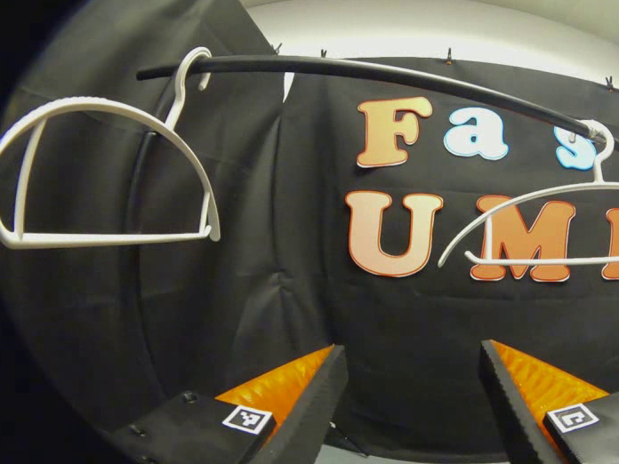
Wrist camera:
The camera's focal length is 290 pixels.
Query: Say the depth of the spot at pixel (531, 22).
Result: around 0.983 m
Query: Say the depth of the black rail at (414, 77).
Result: around 0.208 m
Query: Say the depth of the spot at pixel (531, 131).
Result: around 0.715 m
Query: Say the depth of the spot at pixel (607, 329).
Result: around 0.492 m
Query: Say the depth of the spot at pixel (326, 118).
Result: around 1.032 m
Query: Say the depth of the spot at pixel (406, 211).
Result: around 0.891 m
